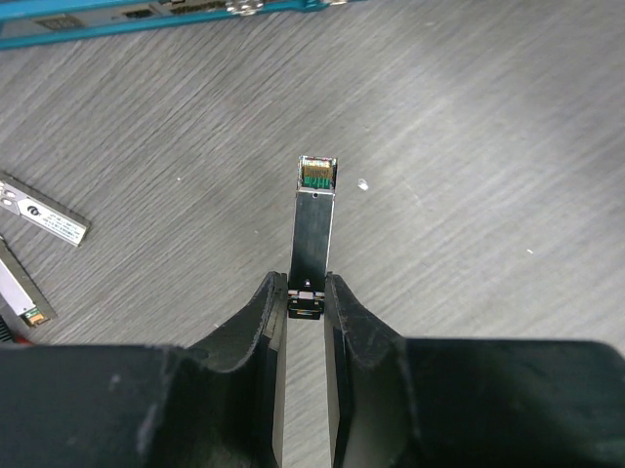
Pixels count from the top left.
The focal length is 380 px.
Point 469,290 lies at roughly 0.21 m from the camera.
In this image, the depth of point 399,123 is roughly 0.19 m.
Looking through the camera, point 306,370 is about 0.22 m away.
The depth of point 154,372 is 0.03 m.
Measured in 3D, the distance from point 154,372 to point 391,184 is 0.18 m.
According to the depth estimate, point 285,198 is 0.20 m from the camera.
